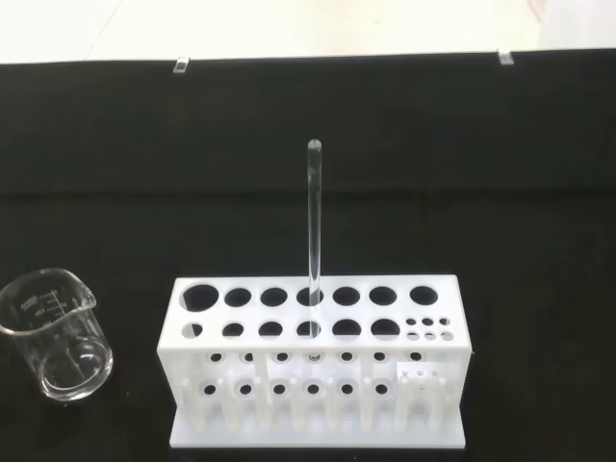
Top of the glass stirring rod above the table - 0.246 m.
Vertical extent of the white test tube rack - 0.091 m.
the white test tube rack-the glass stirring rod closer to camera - The glass stirring rod.
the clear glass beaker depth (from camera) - 0.511 m.
